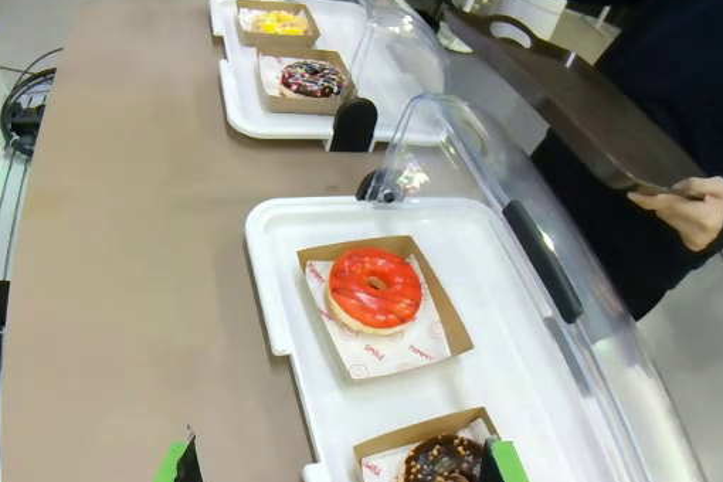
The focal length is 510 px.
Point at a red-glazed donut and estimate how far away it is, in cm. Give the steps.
Pixel: (374, 285)
Edge pixels: (328, 291), (420, 291)
Size in pixels = 420 - 328 = 92 px
Real size ~ 8.9 cm
Distance = focal length * real size / size in pixels = 510 * 8.9 / 92 = 49.3 cm
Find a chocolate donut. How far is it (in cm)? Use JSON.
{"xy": [440, 461], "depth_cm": 39.0}
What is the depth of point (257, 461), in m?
0.395
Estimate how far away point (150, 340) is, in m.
0.433
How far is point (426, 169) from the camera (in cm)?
60.2
